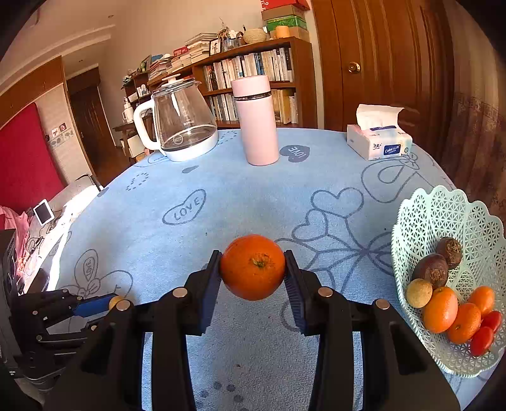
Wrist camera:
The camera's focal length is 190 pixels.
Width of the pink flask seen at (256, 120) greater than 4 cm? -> yes
